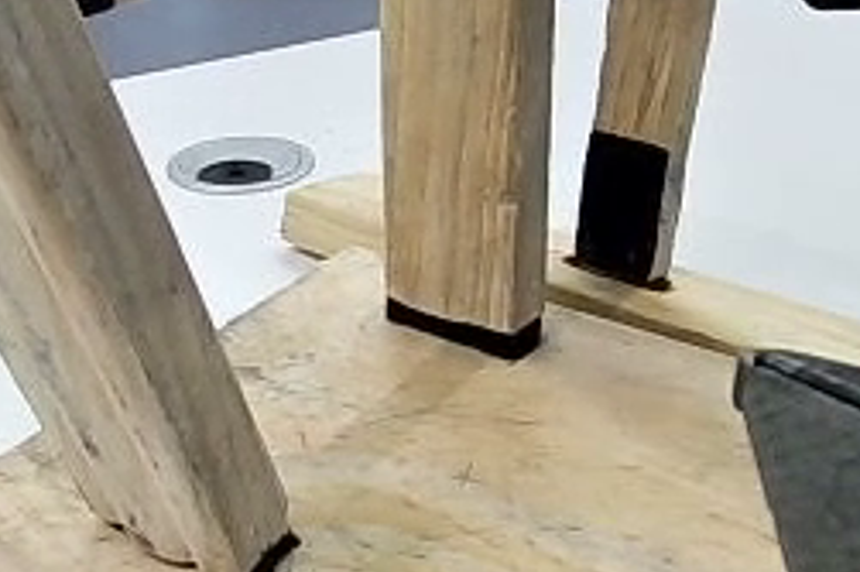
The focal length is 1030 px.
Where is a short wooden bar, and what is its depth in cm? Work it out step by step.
Position in the image: (649, 80)
Edges: (598, 100), (693, 116)
Size in the image = sqrt((693 - 598)^2 + (116 - 100)^2) = 96 px
Actual size ≈ 2.4 cm
Distance from the camera = focal length * actual size / size in the image = 1030 * 2.4 / 96 = 25.8 cm
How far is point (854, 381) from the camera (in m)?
0.082
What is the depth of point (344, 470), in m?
0.207
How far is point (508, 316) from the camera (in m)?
0.240
